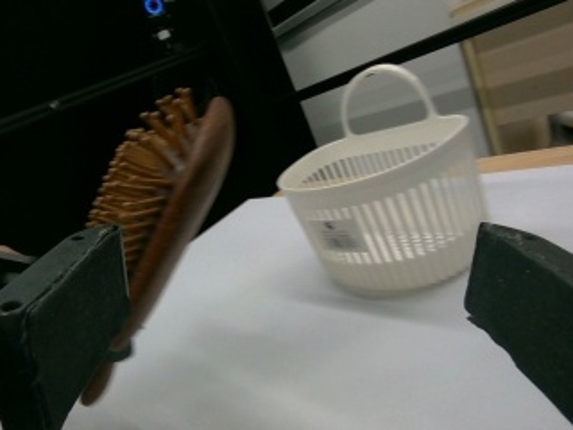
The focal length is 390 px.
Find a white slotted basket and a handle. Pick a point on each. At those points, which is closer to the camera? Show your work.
White slotted basket: at (384, 192), depth ≈ 25.7 cm
Handle: at (385, 68), depth ≈ 31.5 cm
Comparison: 25.7 < 31.5
Closer: white slotted basket
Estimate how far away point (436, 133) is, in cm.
31.2
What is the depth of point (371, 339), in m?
0.268
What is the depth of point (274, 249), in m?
0.480
